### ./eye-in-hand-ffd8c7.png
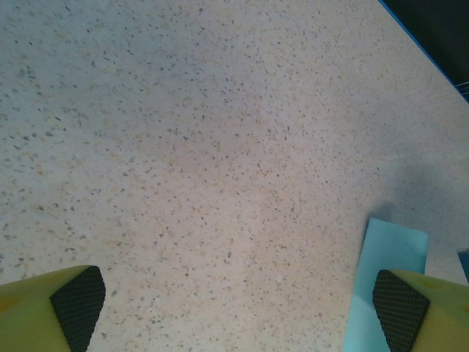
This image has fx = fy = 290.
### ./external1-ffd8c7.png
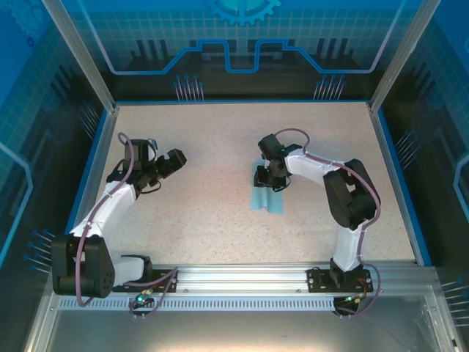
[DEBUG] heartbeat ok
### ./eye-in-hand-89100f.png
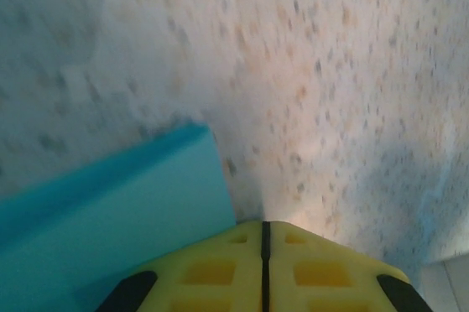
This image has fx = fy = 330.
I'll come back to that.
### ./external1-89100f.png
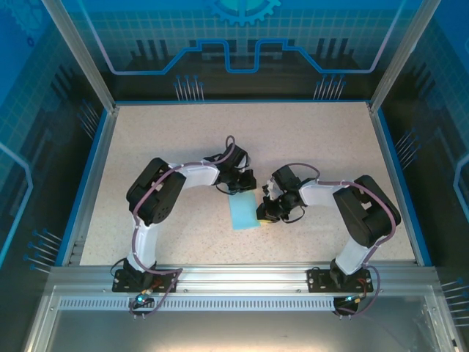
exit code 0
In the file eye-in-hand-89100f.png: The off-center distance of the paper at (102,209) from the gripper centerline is 1 in left.
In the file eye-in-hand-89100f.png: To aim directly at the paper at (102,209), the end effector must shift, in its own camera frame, up.
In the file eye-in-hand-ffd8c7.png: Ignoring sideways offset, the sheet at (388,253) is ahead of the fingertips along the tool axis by 8 in.
